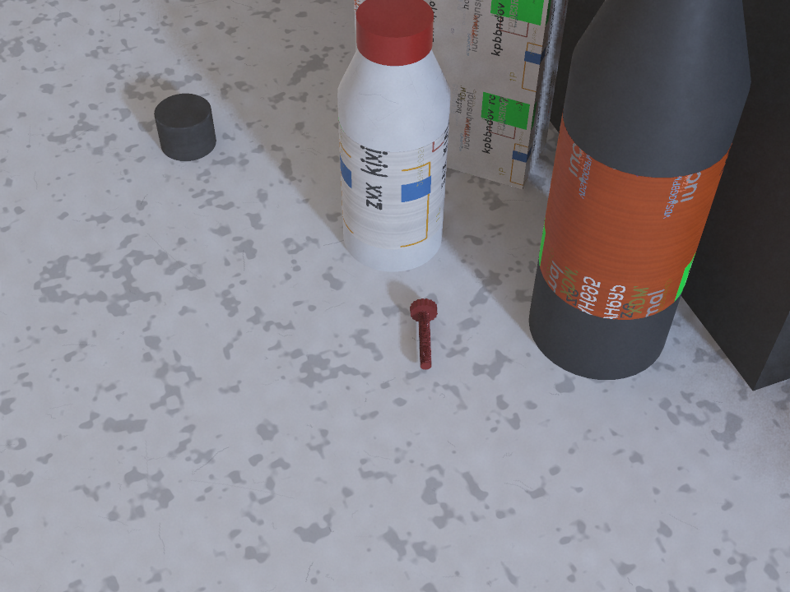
Input: I'd like to know the distance between the bolt at (x=424, y=316) and point (x=138, y=341).
(1) 44.2 centimetres (2) 12.4 centimetres (3) 23.4 centimetres
Output: (2) 12.4 centimetres
Input: So how far away from us is the bottle at (x=393, y=137) in this picture?
(1) 41.3 centimetres (2) 73.7 centimetres (3) 23.2 centimetres
Output: (1) 41.3 centimetres
Input: Between the bottle at (x=393, y=137) and the cylinder at (x=185, y=127), how far is it?
(1) 13.9 centimetres (2) 9.6 centimetres (3) 4.5 centimetres (4) 6.6 centimetres
Output: (1) 13.9 centimetres
Input: Not the pixel distance, the real one: how far is point (x=588, y=332) from point (x=666, y=215)?
(1) 7.0 centimetres (2) 11.6 centimetres (3) 2.6 centimetres (4) 4.2 centimetres
Output: (1) 7.0 centimetres
Input: In terms of distance to the camera, which is greater: the bolt at (x=424, y=316) or point (x=552, y=143)?
(1) point (x=552, y=143) (2) the bolt at (x=424, y=316)
Output: (1) point (x=552, y=143)
Input: i need the depth for the cylinder at (x=185, y=127)
(1) 50.6 centimetres (2) 78.5 centimetres
Output: (1) 50.6 centimetres
